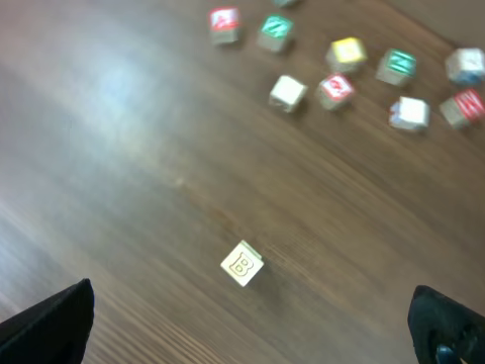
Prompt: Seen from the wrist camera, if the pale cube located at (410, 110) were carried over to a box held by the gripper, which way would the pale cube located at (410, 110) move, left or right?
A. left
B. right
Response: A. left

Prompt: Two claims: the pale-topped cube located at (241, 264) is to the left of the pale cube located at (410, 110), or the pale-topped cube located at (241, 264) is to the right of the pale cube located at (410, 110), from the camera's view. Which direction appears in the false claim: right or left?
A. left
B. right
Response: B. right

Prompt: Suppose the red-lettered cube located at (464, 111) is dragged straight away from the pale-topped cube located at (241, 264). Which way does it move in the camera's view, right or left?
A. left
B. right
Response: B. right

